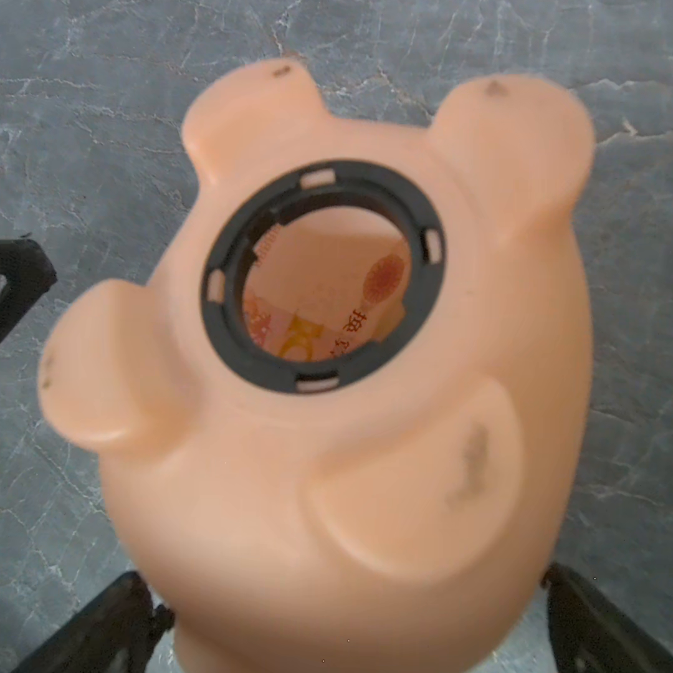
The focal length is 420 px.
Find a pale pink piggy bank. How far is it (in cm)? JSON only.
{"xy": [345, 434], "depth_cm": 6.1}
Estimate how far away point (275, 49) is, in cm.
20.6
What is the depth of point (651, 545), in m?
0.130
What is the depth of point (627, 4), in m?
0.163
